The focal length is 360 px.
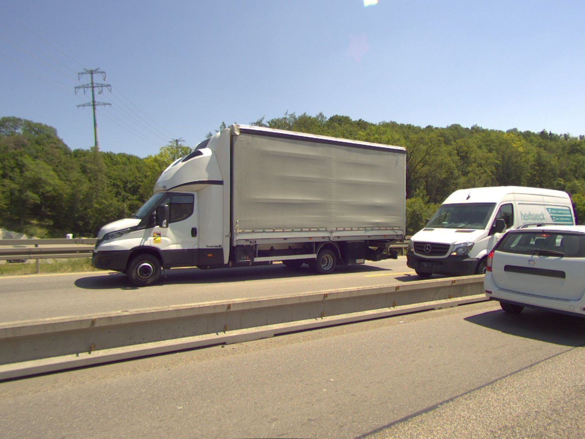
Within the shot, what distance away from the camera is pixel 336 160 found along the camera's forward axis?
10595 millimetres

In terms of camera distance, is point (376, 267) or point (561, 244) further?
point (376, 267)

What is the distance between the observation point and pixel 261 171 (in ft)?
30.6

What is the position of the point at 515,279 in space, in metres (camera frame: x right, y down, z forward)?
(3.08, 0.80, 5.12)

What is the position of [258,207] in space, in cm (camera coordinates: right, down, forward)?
(-89, -30, 937)

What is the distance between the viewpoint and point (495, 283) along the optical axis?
5353mm

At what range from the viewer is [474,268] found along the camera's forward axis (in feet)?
18.5

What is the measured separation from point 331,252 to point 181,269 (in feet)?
14.5

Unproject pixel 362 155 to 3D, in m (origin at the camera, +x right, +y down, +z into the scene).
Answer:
(2.14, -1.90, 11.16)

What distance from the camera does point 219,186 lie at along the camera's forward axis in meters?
9.03

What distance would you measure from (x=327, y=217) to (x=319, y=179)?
1086 mm

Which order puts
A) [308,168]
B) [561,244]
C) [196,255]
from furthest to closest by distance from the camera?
[308,168]
[196,255]
[561,244]

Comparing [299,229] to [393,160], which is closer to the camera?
[299,229]

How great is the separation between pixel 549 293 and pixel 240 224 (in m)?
6.48

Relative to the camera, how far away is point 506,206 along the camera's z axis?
1001 centimetres

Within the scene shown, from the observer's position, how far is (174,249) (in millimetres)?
8588

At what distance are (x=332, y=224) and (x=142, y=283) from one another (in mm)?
5370

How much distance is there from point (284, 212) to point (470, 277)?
5079mm

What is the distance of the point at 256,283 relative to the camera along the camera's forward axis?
327 inches

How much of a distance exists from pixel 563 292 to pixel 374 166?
23.7 feet

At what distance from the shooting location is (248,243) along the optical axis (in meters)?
9.28

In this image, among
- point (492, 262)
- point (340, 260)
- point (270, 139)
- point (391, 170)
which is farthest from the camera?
point (391, 170)
